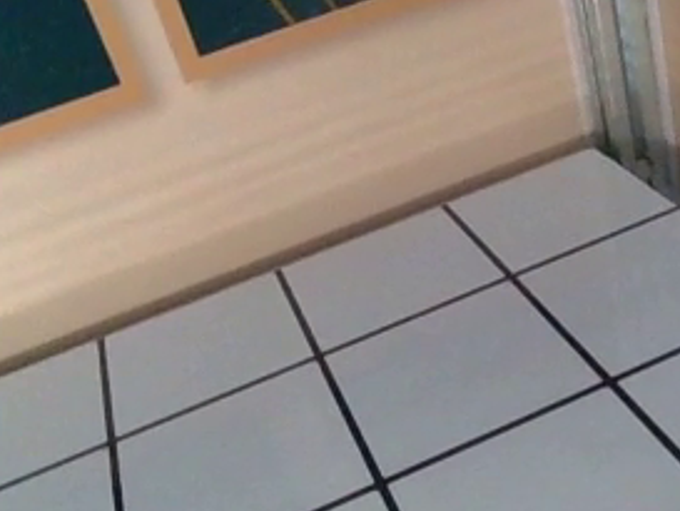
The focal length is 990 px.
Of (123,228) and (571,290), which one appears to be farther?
(123,228)

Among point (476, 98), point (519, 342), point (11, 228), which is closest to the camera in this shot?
point (519, 342)

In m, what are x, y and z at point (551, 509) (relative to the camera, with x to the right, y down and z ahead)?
(0.075, 0.089, 0.337)

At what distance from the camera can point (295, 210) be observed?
1.904 ft

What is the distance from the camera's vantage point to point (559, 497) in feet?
1.121

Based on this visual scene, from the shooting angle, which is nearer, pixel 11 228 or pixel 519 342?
pixel 519 342

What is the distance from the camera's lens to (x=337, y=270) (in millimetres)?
528

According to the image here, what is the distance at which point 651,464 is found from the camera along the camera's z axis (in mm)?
341

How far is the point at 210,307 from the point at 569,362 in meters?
0.208

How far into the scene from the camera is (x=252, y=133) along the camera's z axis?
559 millimetres

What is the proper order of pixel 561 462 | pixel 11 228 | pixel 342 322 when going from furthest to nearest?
pixel 11 228
pixel 342 322
pixel 561 462

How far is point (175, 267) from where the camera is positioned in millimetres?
576

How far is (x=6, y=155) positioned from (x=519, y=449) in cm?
31.6

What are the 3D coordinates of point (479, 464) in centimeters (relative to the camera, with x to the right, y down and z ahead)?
(5.3, 8.0, 36.8)

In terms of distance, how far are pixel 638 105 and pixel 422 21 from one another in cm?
14.0

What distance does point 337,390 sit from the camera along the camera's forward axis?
1.444 feet

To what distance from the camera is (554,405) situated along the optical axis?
0.385 metres

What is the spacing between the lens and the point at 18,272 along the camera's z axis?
0.555 meters

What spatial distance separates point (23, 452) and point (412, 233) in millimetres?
223

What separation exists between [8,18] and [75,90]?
0.151 feet

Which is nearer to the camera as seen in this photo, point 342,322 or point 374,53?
point 342,322

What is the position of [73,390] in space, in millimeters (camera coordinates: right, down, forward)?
(-130, 67, 503)

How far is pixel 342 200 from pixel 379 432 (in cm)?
21.2
